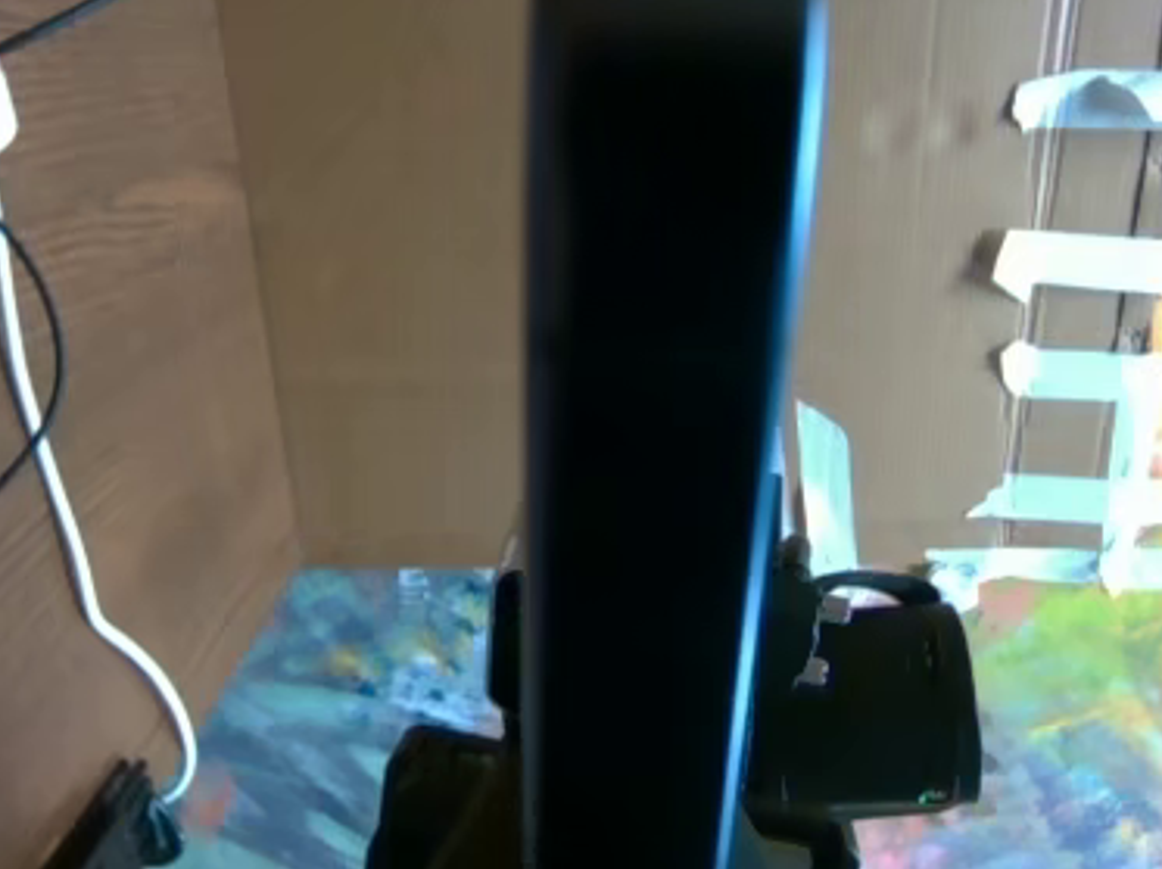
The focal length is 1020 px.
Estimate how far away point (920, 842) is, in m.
1.217
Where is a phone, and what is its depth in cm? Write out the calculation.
Location: (668, 284)
Edges: (528, 434), (777, 442)
Span in the image = sqrt((777 - 528)^2 + (442 - 434)^2) = 249 px
Real span: about 1.2 cm
Distance from the camera = focal length * real span / span in the image = 1020 * 1.2 / 249 = 4.9 cm
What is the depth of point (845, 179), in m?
0.933
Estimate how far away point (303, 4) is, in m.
0.895
